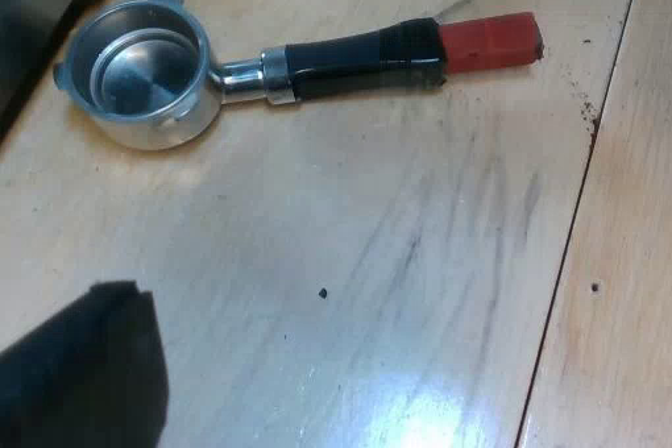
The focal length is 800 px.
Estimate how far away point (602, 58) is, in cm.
40.1
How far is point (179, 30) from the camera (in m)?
0.35
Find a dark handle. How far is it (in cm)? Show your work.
Location: (402, 56)
Endpoints: (289, 73), (443, 51)
Span in the image = sqrt((443 - 289)^2 + (73 - 51)^2) = 156 px
Real span ≈ 7.0 cm
Distance = focal length * real span / span in the image = 800 * 7.0 / 156 = 35.9 cm
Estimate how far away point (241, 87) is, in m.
0.36
